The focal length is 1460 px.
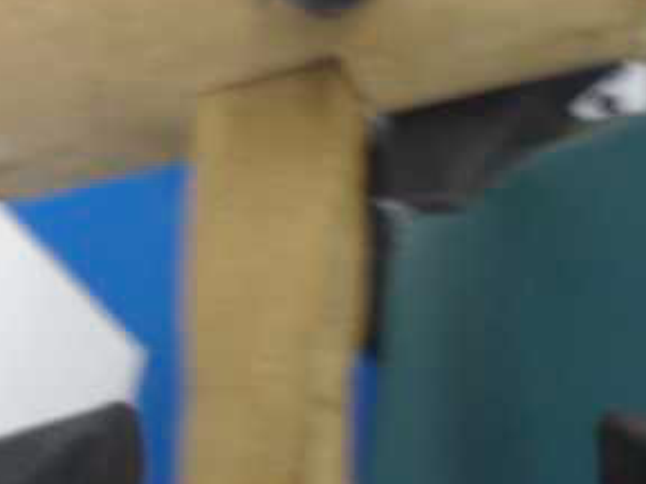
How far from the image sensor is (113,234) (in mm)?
585

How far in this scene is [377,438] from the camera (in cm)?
67.1

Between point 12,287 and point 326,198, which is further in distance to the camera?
point 12,287

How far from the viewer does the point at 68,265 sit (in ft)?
1.80

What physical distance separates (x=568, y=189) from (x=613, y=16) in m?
0.55

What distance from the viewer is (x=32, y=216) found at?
0.54m

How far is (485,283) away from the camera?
70.7cm

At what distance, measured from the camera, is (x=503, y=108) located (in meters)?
0.21

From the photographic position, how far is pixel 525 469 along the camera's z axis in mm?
608

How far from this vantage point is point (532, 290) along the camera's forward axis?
2.248ft

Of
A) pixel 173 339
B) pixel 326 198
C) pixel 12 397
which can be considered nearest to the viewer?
pixel 326 198

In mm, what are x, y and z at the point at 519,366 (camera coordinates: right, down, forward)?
(89, 56, 655)

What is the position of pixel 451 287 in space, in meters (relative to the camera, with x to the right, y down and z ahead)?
(0.064, 0.023, 0.718)

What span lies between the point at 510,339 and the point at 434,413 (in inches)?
1.95

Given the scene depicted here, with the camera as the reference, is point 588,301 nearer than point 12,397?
No

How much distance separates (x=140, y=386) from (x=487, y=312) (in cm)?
20.2

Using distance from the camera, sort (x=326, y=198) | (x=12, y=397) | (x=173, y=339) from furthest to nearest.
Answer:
(x=173, y=339)
(x=12, y=397)
(x=326, y=198)

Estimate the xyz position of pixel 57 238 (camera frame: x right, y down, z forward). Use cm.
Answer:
(-9.9, -0.1, 55.0)

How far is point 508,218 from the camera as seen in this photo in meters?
0.73

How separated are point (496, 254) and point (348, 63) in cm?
53.4

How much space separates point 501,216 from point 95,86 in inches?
21.67

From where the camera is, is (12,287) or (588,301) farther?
(588,301)

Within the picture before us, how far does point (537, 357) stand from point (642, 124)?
146mm
